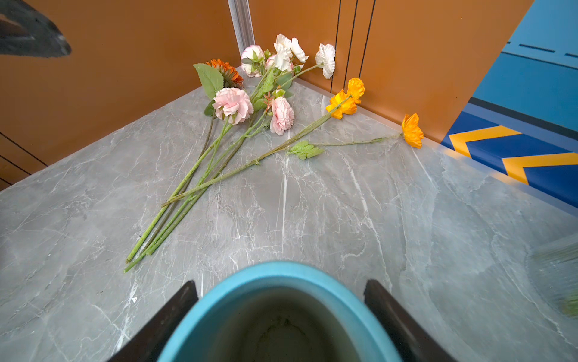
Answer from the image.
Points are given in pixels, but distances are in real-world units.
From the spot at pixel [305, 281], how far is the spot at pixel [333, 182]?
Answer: roughly 296 millimetres
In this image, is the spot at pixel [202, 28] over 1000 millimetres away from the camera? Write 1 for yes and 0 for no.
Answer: 0
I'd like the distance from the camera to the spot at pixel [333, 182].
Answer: roughly 351 millimetres
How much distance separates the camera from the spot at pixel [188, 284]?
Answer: roughly 83 millimetres
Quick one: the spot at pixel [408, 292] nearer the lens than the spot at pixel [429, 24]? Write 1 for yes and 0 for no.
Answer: 1
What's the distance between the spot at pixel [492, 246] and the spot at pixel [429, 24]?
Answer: roughly 320 millimetres
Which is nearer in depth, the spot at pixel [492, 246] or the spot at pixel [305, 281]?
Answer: the spot at pixel [305, 281]
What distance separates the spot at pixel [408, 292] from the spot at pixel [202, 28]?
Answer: roughly 727 millimetres
